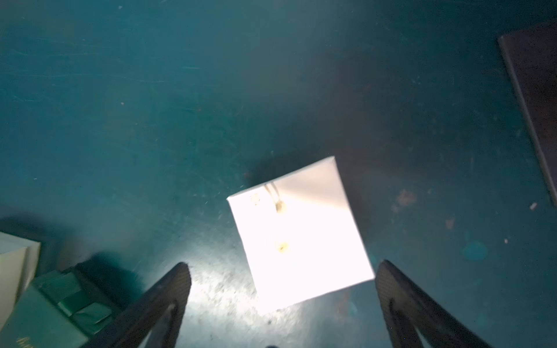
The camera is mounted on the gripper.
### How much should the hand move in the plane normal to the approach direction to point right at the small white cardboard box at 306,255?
Move the gripper 1.7 cm right and 3.3 cm down.

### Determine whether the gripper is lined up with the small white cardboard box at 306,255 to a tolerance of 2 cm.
No.

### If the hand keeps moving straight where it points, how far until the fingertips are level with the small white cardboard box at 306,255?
About 4.3 cm along the axis.

